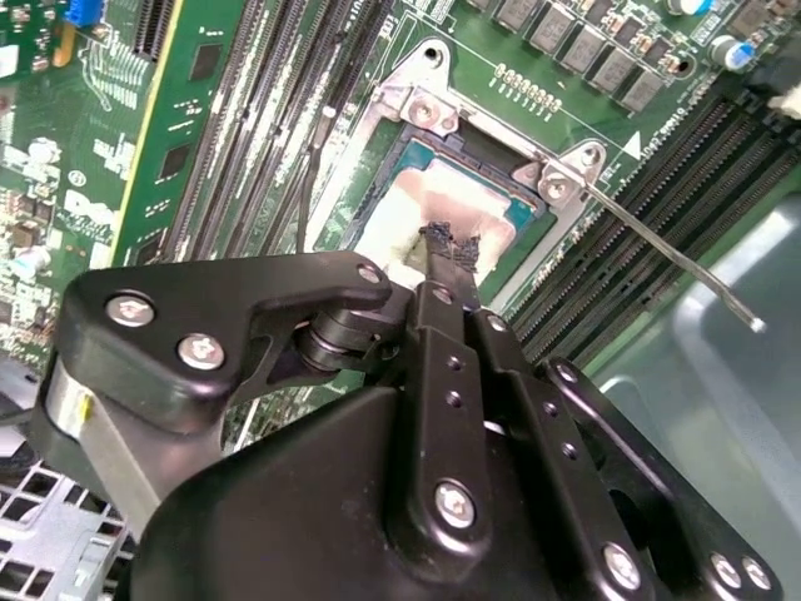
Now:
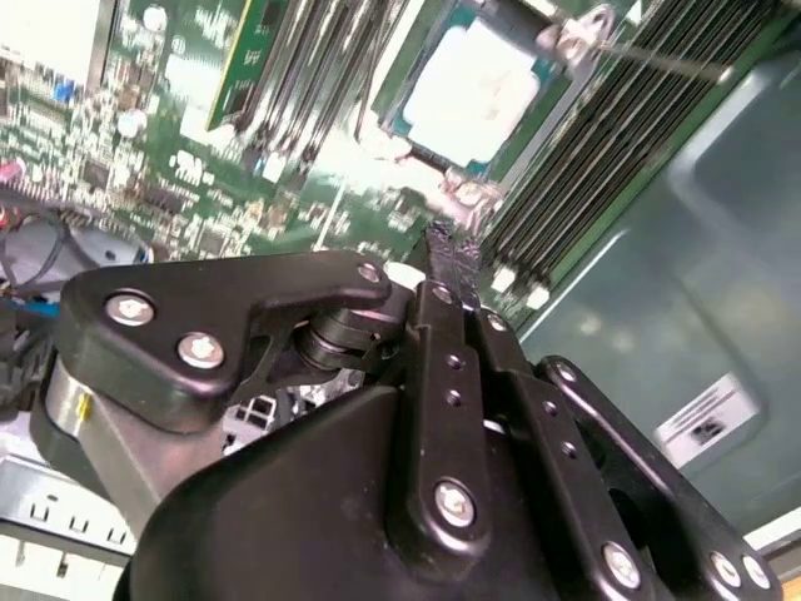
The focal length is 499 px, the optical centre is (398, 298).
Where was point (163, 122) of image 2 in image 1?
[69, 257]
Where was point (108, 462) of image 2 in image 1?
on the gripper
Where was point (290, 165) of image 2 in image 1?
hidden
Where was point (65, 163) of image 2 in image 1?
out of view
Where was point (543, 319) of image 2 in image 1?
hidden
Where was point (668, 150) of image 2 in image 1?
[677, 288]
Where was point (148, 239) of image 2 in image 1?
hidden
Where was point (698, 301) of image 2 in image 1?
hidden
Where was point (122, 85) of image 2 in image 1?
[14, 219]
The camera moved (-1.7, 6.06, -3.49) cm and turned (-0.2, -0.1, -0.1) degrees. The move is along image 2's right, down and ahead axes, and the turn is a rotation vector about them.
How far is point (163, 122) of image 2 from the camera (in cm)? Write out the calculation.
In image 1: (69, 257)
Lens distortion: small
With the camera's turn undone = (69, 257) rotated by (0.2, 0.1, 0.1) degrees = (70, 255)
Disparity in y = 255 − 122 = 133 px
Pixels from centre = 255 − 298 = -43 px
Depth = (focal length × move down − pixels from centre × move ahead) ÷ disparity = (499 × 6.06 − (-43) × (-3.49)) ÷ 133 = (3023.94 − 150.07) ÷ 133 = 2873.87 ÷ 133 = 21.6 cm
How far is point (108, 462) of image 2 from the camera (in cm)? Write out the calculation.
In image 1: it moves with the camera, so can't triangulate
Depth ≈ 6.8 cm
